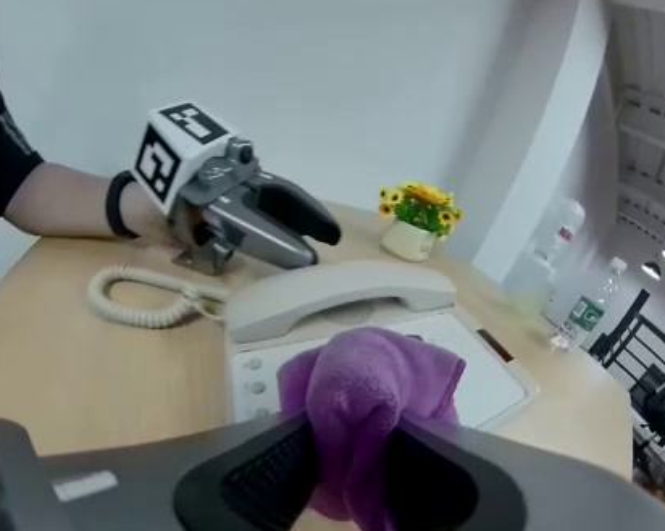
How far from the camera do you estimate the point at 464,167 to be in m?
1.096

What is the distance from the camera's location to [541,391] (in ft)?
0.777

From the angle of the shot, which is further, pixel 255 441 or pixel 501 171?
pixel 501 171

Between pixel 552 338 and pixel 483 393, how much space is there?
0.483 meters

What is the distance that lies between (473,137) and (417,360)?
51.58 inches

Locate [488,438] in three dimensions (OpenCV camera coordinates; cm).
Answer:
(5.2, 5.7, 5.9)

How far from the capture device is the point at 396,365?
0.317 feet

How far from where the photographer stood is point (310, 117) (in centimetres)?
74.0

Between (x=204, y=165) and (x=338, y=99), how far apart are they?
72.4 centimetres

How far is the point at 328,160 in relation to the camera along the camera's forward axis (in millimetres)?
834

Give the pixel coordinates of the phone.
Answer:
(344, 310)

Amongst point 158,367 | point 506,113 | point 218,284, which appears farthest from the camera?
point 506,113

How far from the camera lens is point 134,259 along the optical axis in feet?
0.824

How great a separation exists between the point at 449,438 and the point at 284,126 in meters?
0.849

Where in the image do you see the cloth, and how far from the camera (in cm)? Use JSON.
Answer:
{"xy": [372, 401], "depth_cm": 8.1}

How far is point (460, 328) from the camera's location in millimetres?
189

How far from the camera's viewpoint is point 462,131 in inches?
38.73

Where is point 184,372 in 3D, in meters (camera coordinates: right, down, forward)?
(-0.108, 0.073, 0.152)

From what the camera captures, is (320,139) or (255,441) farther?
(320,139)
